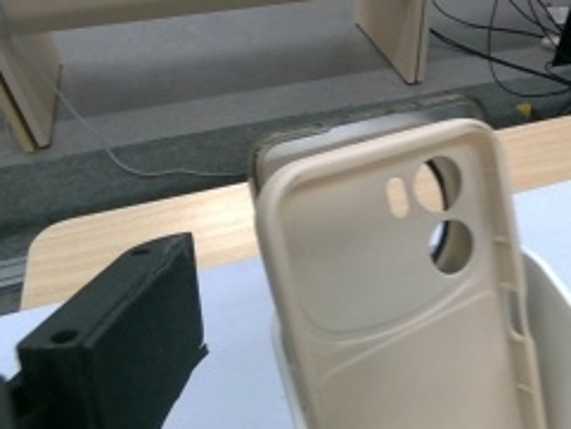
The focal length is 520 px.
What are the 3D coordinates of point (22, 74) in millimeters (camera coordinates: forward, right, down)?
(1541, -713, -384)

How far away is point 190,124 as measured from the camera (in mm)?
1666

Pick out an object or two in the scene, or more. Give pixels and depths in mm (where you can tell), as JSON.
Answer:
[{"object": "clear case", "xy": [361, 136]}, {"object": "beige phone case", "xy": [373, 233], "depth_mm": 147}]

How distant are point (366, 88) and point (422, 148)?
5.476 feet

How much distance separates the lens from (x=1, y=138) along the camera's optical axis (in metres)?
1.690

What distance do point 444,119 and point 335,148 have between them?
0.119 ft

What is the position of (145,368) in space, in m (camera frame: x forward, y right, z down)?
(0.081, -0.021, 0.023)

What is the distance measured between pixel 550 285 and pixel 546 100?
1.681m

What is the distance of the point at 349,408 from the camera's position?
153mm

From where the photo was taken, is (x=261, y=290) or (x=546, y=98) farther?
(x=546, y=98)

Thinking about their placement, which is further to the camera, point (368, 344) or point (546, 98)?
point (546, 98)

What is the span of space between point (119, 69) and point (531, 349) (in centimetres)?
200.4

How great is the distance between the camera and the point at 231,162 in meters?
1.510

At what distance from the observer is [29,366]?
68 mm

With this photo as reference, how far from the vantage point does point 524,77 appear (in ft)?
5.629

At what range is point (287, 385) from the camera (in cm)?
14.7

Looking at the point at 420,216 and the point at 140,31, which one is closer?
the point at 420,216

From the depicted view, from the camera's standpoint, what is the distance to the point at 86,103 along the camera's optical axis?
1812mm
